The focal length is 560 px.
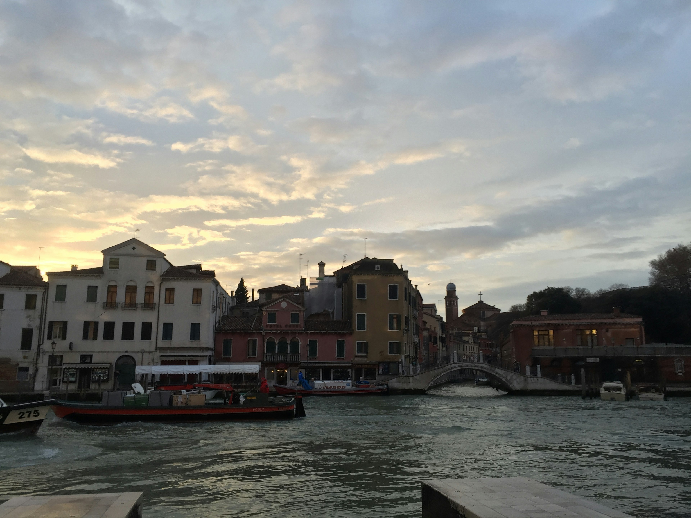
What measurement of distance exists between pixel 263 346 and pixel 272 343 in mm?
803

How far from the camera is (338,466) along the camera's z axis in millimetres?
13664

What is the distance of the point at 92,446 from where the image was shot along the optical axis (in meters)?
17.0

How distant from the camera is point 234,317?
1772 inches

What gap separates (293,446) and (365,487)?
598 centimetres

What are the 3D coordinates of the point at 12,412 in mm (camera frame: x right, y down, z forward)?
(-10889, 5029, 18250)

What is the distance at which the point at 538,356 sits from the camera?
4841cm

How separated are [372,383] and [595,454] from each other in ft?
87.7

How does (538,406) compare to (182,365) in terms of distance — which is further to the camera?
(182,365)

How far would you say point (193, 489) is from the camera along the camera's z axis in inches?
444

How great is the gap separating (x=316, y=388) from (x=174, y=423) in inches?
633

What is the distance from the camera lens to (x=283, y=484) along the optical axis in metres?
11.7

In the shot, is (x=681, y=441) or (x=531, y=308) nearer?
(x=681, y=441)

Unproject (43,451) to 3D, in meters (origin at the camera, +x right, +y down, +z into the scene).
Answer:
(-8.74, 5.57, 16.20)

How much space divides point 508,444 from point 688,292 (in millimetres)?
57371

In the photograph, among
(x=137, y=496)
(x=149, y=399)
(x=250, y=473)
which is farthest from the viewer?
(x=149, y=399)

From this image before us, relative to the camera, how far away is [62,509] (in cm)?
523

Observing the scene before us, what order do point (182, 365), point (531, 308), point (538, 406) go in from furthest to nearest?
point (531, 308), point (182, 365), point (538, 406)

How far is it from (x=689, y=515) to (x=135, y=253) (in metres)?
36.8

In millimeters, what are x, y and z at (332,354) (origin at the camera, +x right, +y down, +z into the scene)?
(-1017, 7531, 44156)

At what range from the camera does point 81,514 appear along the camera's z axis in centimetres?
507

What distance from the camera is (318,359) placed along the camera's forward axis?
144 feet

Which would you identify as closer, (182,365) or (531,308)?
(182,365)
